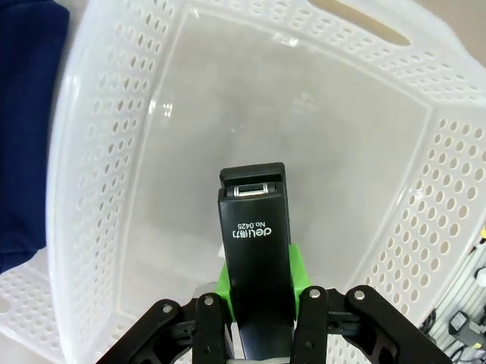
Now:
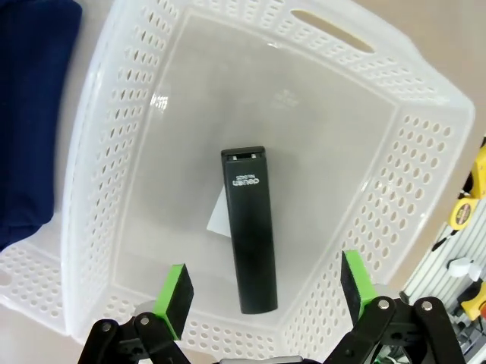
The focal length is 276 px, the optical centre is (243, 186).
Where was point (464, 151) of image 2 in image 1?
out of view
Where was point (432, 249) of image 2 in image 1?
hidden
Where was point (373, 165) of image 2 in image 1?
[406, 178]
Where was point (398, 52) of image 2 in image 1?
[438, 42]
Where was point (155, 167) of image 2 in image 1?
[156, 187]
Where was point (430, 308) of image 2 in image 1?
on the gripper
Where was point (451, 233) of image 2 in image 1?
[480, 242]
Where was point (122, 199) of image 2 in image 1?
[122, 224]
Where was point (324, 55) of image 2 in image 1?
[347, 51]
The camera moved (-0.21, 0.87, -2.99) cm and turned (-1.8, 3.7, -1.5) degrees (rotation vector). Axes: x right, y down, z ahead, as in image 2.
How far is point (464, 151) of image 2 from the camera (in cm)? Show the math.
Match in image 1: out of view, so can't triangulate
Estimated depth ≈ 21.8 cm
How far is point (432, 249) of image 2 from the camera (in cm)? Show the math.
Match in image 1: hidden, so can't triangulate
Estimated depth ≈ 41.9 cm
